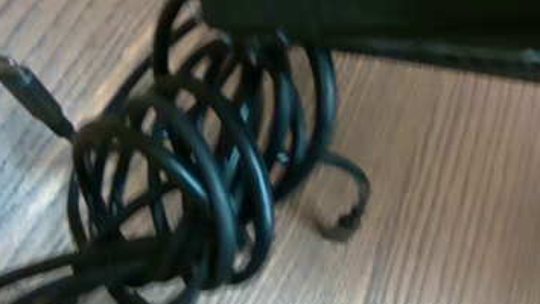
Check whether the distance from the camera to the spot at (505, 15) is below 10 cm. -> Yes
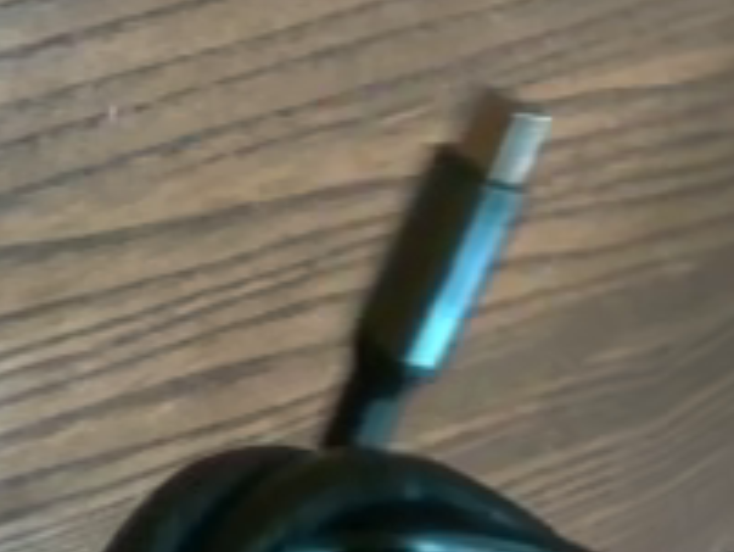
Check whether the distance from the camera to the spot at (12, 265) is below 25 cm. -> Yes
